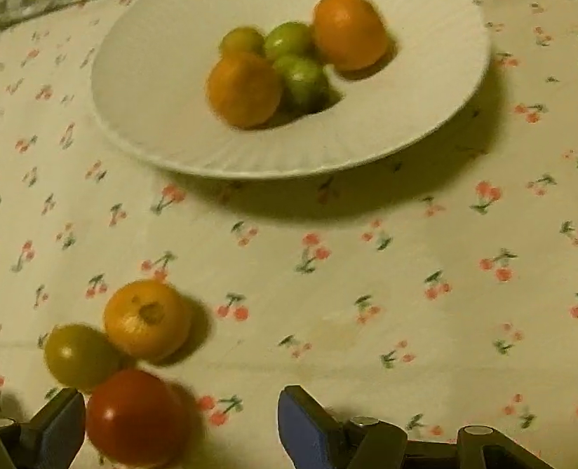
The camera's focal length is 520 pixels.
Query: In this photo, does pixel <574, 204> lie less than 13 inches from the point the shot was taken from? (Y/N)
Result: Y
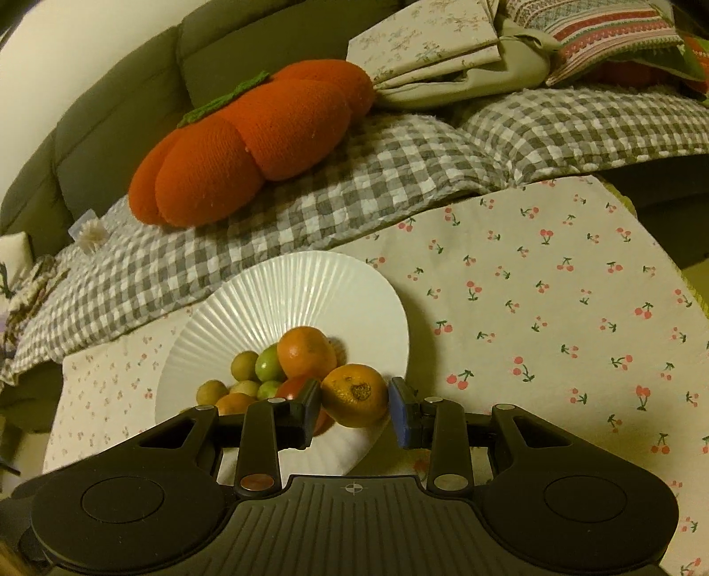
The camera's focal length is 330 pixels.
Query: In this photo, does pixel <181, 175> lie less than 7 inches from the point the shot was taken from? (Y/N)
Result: N
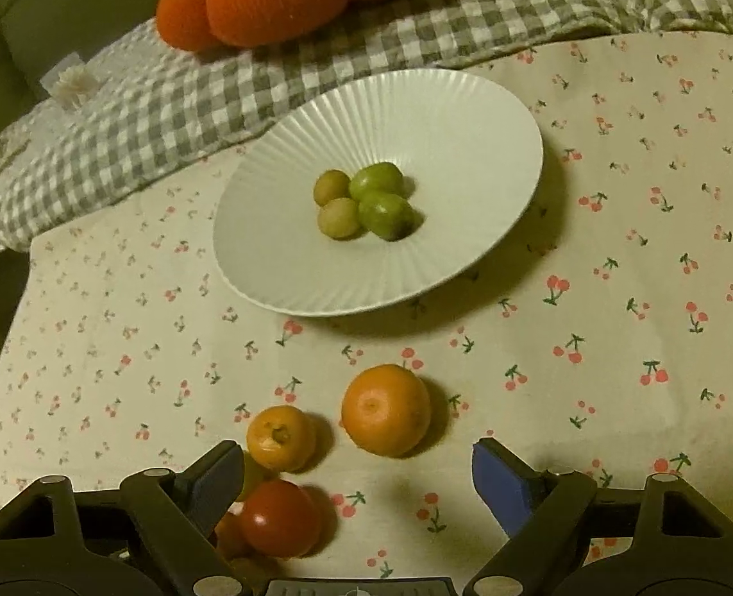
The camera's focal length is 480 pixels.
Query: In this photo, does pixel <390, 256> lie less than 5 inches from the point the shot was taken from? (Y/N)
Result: N
